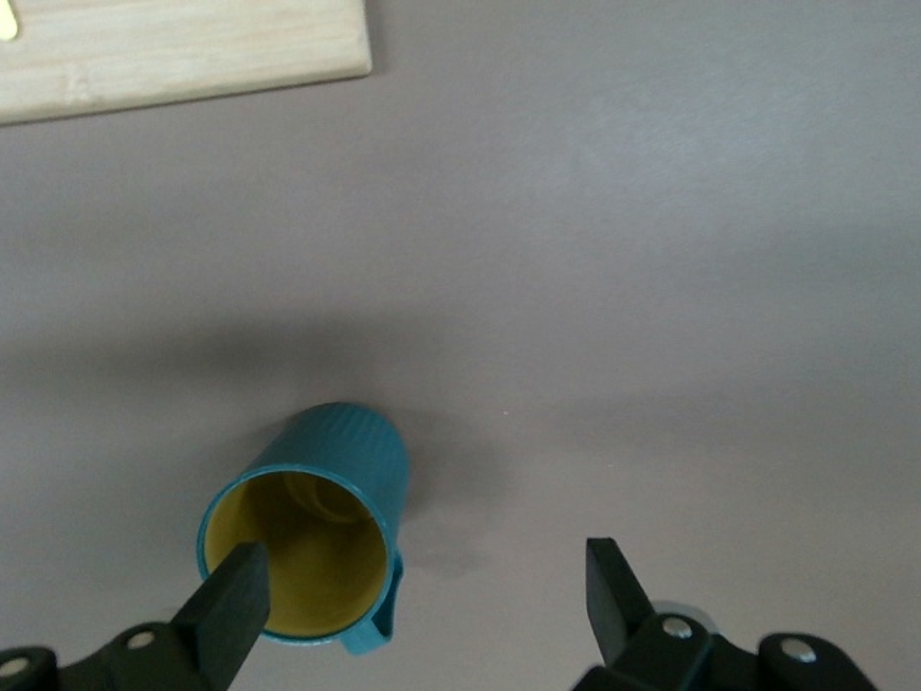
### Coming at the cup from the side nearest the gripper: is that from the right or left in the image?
right

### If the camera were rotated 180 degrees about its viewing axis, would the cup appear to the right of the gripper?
yes

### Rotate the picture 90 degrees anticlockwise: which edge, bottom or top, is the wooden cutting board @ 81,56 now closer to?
bottom

